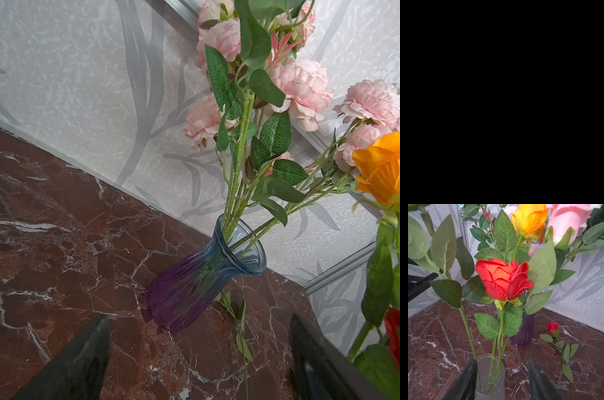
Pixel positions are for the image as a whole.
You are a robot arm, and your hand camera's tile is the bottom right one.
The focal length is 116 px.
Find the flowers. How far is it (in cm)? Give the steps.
Position in the image: (504, 280)
Edges: (482, 281), (527, 276)
Apparent size = √((527 - 482)² + (281 - 276)²) = 45 px
Physical size ≈ 5.8 cm
Distance = focal length × physical size / apparent size = 116 × 5.8 / 45 = 15.0 cm
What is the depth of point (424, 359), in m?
0.43
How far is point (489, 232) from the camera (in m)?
0.34
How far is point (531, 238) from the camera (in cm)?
19.4
